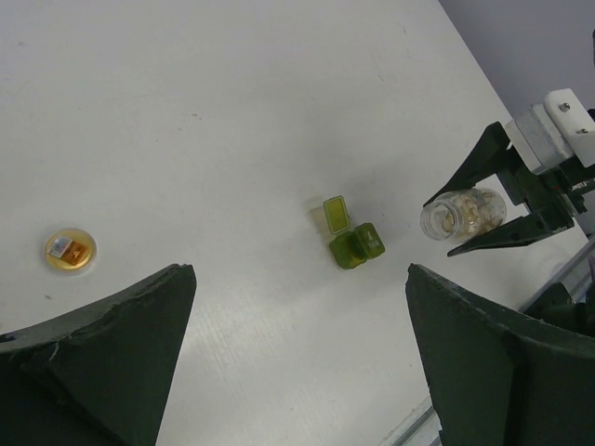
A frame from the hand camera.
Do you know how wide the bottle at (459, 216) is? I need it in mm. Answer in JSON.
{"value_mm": 47}
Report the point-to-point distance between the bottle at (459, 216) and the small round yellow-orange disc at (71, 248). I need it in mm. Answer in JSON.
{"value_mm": 340}
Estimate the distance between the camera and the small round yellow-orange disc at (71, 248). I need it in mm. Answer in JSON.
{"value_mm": 307}
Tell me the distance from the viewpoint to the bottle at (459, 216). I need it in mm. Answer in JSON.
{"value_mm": 328}
